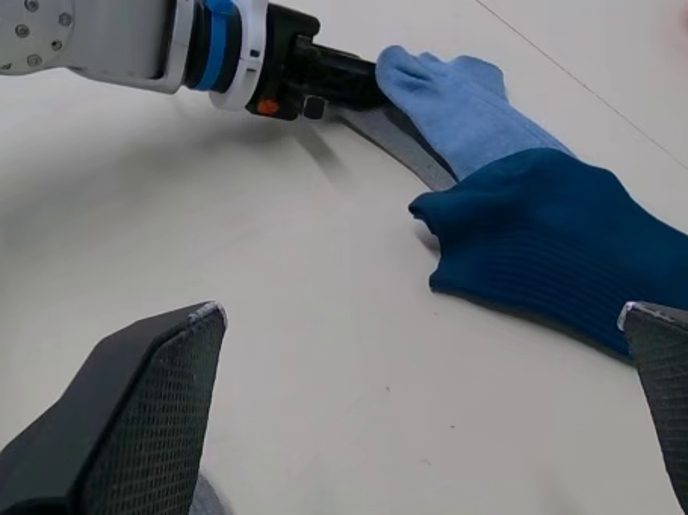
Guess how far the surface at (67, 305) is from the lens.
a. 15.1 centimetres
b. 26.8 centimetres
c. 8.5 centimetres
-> b
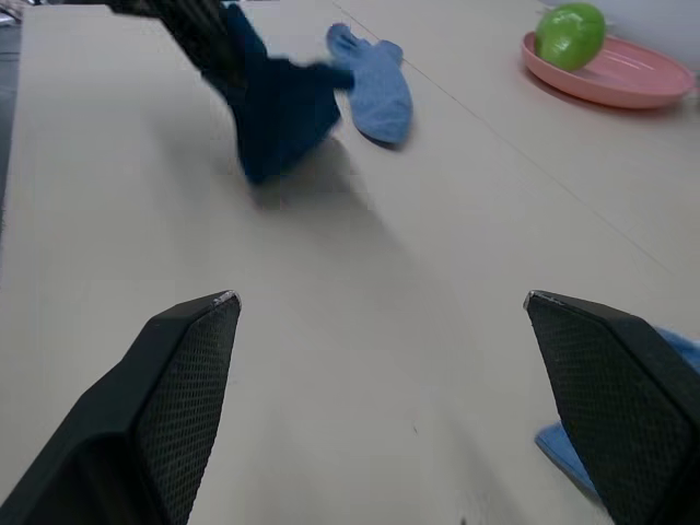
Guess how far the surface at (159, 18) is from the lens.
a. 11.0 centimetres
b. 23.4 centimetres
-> b
